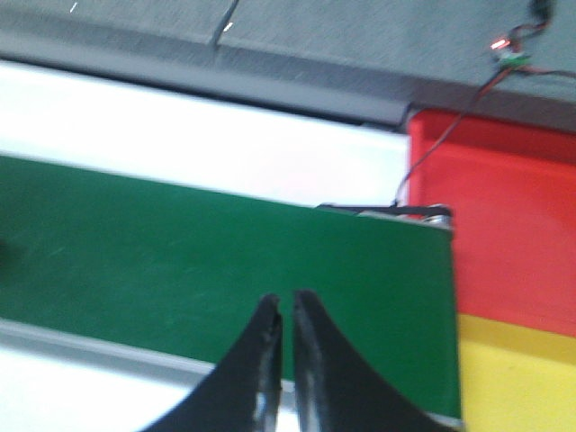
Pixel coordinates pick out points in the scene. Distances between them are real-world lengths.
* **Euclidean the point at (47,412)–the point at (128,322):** 0.11 m.
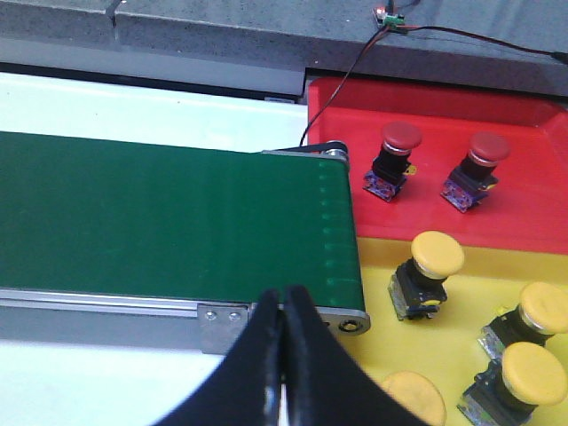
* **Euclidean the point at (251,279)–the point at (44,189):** 0.17 m.
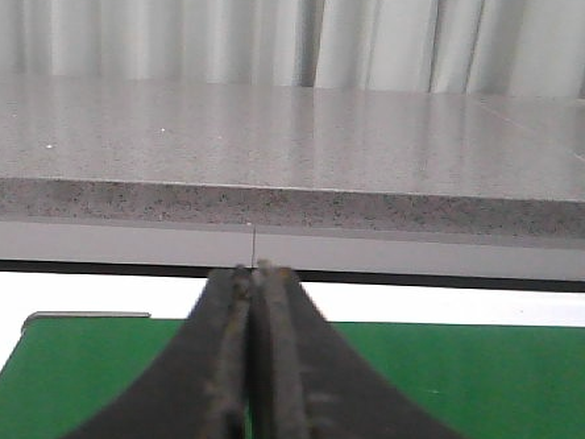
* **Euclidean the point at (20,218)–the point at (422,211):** 0.38 m.
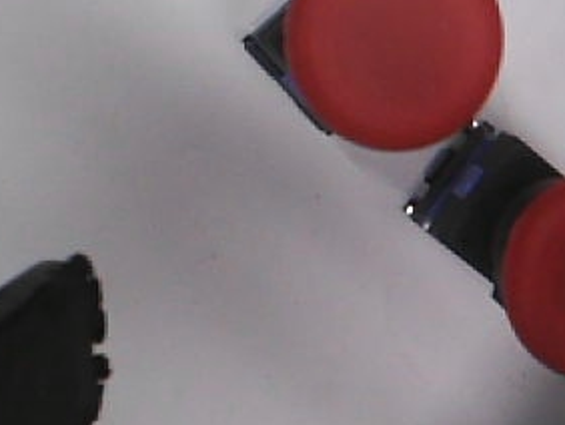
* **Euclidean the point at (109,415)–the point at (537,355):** 0.11 m.
